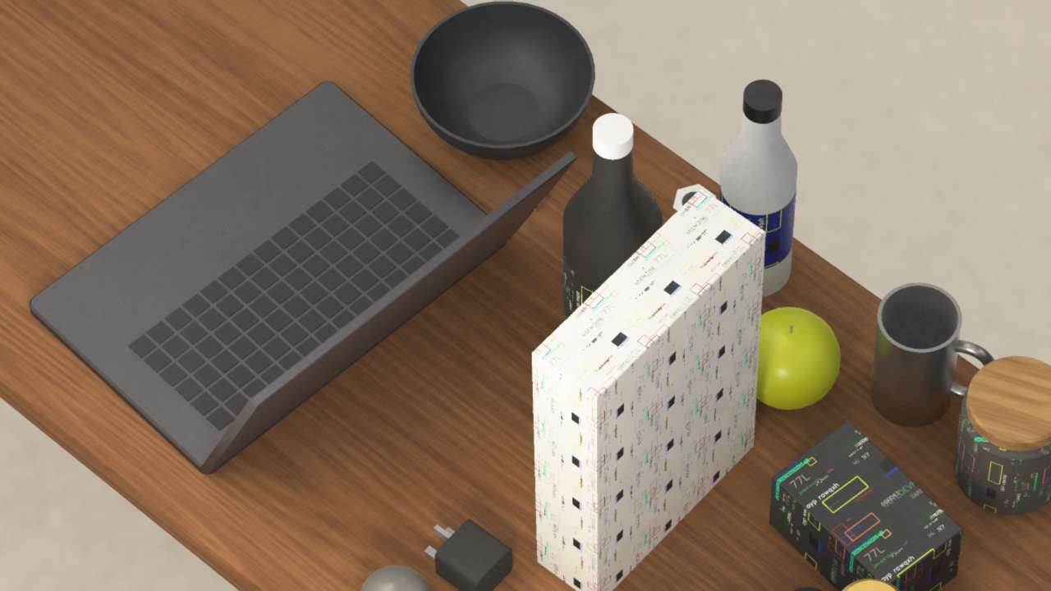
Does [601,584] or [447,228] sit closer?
[601,584]

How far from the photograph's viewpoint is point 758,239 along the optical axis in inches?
117.24

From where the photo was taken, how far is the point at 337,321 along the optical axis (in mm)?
3281

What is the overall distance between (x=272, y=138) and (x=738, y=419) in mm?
491

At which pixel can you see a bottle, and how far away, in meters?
(764, 179), 3.179 meters

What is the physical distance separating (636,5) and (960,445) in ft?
4.64

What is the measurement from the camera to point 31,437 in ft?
13.72

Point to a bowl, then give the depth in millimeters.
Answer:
(502, 79), 3426 millimeters

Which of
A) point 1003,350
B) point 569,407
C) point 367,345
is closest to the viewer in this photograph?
point 569,407

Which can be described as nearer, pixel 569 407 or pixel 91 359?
pixel 569 407

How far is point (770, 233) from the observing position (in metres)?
3.23

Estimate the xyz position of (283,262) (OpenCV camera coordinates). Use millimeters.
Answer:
(-196, -27, 3314)

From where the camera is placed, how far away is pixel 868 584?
3.00 meters

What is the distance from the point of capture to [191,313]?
10.785 ft

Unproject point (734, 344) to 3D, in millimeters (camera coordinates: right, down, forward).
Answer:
(156, 36, 3061)

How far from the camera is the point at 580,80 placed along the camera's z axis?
339.3 centimetres

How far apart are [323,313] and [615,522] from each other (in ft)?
1.15

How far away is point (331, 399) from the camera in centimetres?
325.4

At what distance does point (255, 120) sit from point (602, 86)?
41.79 inches
